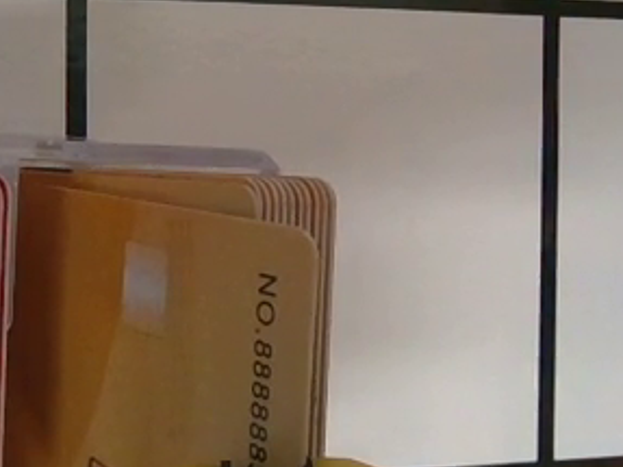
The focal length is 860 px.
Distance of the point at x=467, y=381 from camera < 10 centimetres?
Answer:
no
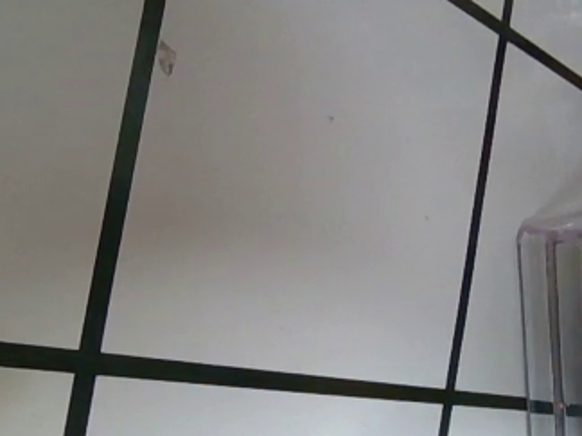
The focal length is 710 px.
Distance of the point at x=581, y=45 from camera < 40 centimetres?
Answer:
yes
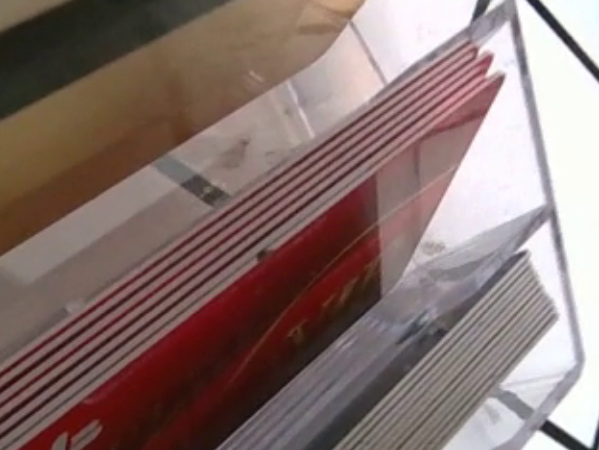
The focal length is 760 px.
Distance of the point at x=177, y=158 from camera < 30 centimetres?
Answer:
yes
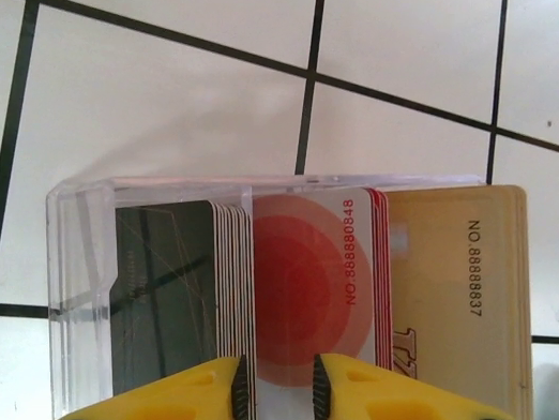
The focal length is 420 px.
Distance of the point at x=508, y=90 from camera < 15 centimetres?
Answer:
no
